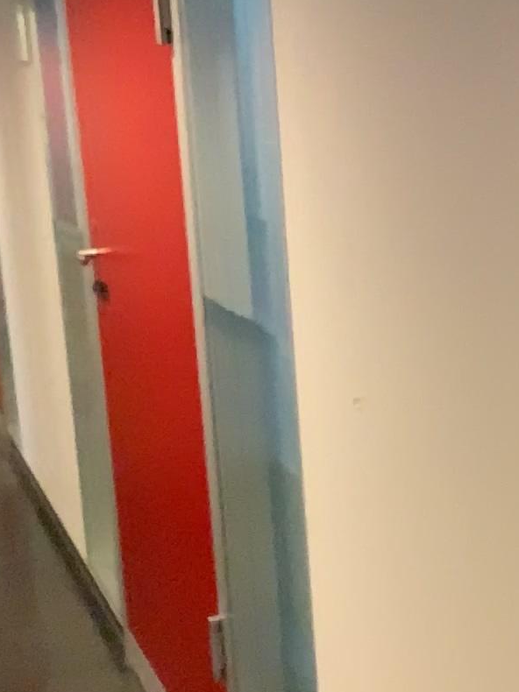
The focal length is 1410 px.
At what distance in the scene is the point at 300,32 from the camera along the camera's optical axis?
175 cm

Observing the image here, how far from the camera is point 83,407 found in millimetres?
3945

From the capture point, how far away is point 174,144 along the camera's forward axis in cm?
256

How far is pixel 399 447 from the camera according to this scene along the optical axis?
1.61m

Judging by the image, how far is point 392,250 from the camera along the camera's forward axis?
1.55m

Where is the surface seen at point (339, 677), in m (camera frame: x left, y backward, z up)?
(-0.11, -1.95, -0.46)

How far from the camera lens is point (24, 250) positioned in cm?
423

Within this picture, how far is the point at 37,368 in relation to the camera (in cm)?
436

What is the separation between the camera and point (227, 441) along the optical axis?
2470 millimetres

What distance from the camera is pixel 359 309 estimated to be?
5.53 feet

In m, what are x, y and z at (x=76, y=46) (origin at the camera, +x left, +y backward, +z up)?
(0.43, -3.30, 0.71)
